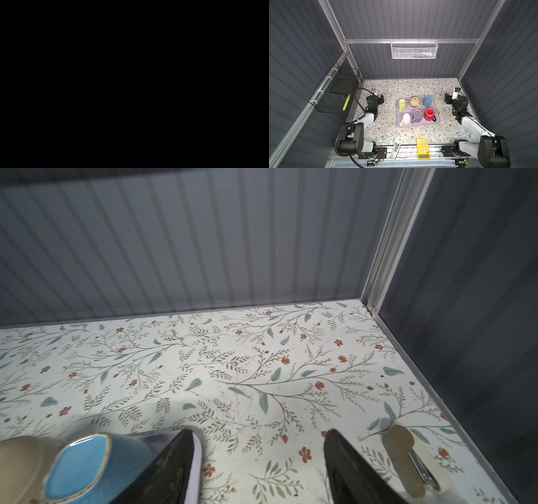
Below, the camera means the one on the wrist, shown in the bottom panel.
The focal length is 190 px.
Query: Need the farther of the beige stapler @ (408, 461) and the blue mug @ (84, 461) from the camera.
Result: beige stapler
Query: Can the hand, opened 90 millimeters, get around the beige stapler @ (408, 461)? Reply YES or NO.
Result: YES
